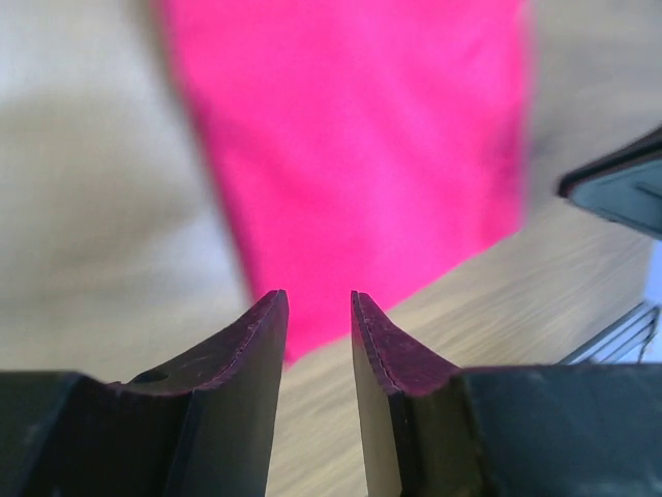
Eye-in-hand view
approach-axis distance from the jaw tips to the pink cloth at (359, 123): 11.6 cm
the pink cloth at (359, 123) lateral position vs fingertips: right: 2.0 cm
